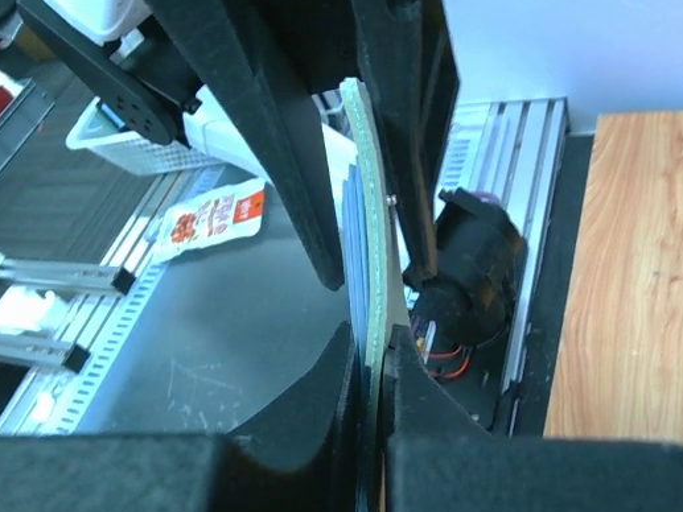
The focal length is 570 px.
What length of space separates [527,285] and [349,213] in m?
0.431

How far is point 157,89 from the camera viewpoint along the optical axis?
40.9 centimetres

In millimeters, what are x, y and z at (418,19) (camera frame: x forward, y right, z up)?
(145, 20, 61)

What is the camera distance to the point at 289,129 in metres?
0.167

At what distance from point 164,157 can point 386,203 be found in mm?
769

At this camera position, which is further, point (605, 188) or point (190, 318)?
point (190, 318)

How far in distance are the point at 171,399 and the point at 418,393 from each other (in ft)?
1.846

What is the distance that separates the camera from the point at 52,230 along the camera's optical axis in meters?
2.550

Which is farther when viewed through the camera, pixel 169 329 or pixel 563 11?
pixel 169 329

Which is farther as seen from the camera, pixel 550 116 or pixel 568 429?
pixel 550 116

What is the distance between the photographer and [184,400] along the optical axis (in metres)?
0.602

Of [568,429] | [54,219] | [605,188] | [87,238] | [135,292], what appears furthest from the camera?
[54,219]

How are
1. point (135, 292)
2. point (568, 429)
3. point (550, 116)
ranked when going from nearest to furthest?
point (568, 429) < point (550, 116) < point (135, 292)

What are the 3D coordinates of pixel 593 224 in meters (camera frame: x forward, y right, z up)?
(0.527, 0.244, 0.030)

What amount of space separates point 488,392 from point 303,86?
0.356 metres

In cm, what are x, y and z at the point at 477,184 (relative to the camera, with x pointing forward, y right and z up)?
(61.8, 15.1, 7.9)

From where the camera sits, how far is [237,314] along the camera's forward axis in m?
0.645

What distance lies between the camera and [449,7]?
609 mm

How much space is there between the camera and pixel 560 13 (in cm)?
56.4

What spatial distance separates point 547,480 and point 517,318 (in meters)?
0.496

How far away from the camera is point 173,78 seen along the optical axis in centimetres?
41.4

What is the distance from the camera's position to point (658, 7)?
51.9 centimetres

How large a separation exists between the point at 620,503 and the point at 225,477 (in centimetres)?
2.4
